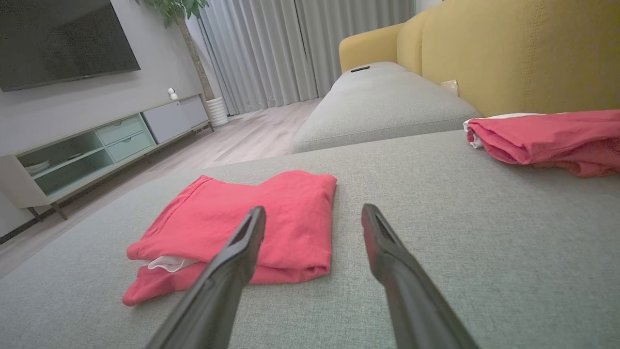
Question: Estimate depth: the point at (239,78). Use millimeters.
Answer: 3862 millimeters

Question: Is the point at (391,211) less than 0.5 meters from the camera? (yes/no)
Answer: Yes

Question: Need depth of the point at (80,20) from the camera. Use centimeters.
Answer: 188.8 centimeters

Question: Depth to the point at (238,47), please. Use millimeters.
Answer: 3619 millimeters

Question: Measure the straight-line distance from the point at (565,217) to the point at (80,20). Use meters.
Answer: 3.131 meters

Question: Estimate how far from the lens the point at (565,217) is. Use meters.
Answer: 0.196 meters

